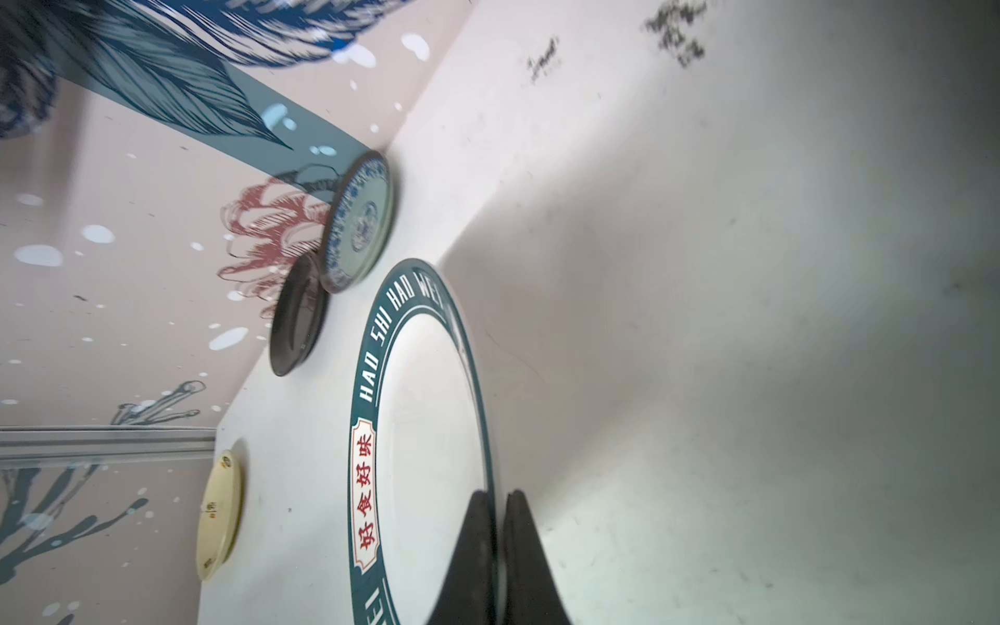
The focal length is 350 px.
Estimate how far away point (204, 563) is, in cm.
48.7
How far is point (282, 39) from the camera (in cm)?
32.0
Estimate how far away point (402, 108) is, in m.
0.39
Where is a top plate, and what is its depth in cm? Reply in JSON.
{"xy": [359, 220], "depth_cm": 39.7}
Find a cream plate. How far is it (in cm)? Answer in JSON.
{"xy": [210, 522], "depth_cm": 52.3}
